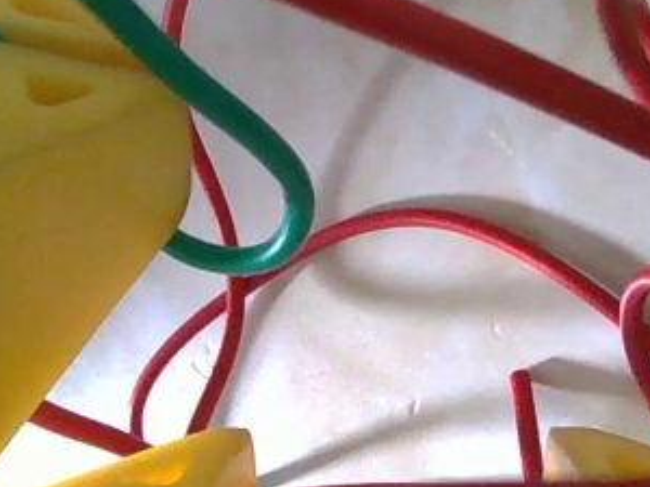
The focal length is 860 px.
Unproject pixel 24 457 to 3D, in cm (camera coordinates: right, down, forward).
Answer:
(-6.9, 4.9, 20.9)

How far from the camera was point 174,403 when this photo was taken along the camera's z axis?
0.597ft

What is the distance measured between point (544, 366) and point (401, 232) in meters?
0.033

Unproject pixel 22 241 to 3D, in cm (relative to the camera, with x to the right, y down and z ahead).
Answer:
(-2.3, 0.0, 6.6)

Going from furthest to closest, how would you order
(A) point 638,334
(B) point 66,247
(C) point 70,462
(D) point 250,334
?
(C) point 70,462 → (D) point 250,334 → (A) point 638,334 → (B) point 66,247

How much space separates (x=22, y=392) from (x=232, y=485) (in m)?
0.023

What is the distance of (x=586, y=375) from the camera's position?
5.22 inches

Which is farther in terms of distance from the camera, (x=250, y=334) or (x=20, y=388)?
(x=250, y=334)

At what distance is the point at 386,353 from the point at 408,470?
0.066ft

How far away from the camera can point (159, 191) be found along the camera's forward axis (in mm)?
81

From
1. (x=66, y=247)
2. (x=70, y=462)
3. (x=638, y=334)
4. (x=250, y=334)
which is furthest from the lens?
(x=70, y=462)

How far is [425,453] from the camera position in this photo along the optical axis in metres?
0.149

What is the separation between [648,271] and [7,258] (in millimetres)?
93

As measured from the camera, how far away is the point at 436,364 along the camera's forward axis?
0.484 ft

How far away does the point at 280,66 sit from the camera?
6.43 inches

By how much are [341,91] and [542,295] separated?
0.171 feet

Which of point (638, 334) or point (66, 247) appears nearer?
point (66, 247)

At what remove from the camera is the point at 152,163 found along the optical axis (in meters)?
0.079

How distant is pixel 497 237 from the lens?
138 millimetres

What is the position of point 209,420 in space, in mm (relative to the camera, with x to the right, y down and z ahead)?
(-23, 35, 177)

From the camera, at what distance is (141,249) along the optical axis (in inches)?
3.26

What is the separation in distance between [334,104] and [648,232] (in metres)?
0.061

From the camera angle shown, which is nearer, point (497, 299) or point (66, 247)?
point (66, 247)
